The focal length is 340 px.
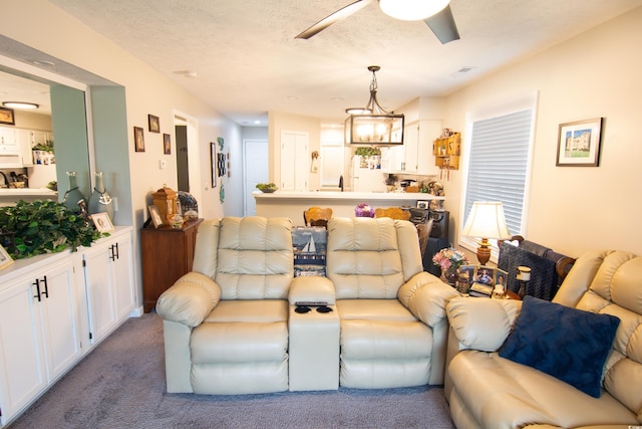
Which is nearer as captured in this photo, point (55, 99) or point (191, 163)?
point (55, 99)

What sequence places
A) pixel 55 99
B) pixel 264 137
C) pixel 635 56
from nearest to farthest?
pixel 635 56 → pixel 55 99 → pixel 264 137

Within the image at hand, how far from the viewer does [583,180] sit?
2.56m

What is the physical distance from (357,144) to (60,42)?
9.40ft

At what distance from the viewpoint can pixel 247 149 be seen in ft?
30.9

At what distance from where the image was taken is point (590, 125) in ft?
8.14

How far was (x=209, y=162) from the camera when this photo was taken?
5.92 m

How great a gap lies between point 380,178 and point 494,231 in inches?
202

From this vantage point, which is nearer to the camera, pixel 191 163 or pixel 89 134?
pixel 89 134

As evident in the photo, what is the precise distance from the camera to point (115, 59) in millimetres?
2973

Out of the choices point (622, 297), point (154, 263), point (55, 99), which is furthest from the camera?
point (154, 263)

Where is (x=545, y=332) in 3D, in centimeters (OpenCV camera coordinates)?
(122, 64, 183)

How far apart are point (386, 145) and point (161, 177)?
2697mm

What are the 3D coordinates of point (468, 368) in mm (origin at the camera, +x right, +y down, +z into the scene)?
(805, 835, 1832)

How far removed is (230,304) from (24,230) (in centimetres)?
140

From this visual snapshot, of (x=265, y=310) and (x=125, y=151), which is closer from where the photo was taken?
(x=265, y=310)

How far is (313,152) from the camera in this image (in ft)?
24.1

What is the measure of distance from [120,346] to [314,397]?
175 centimetres

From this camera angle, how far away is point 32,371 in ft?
6.68

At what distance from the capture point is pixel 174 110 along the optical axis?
430 centimetres

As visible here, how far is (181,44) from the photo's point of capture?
9.59 ft

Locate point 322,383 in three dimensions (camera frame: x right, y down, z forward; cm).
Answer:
(1, 111, 222)

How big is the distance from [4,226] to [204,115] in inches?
155
